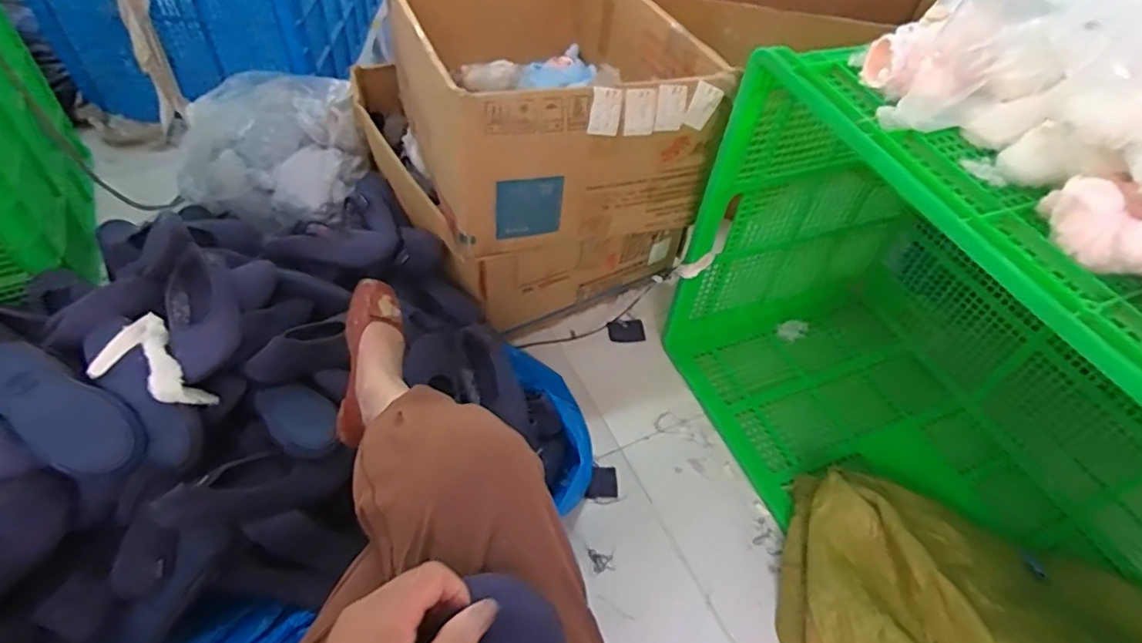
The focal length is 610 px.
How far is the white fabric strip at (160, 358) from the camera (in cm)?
84.9
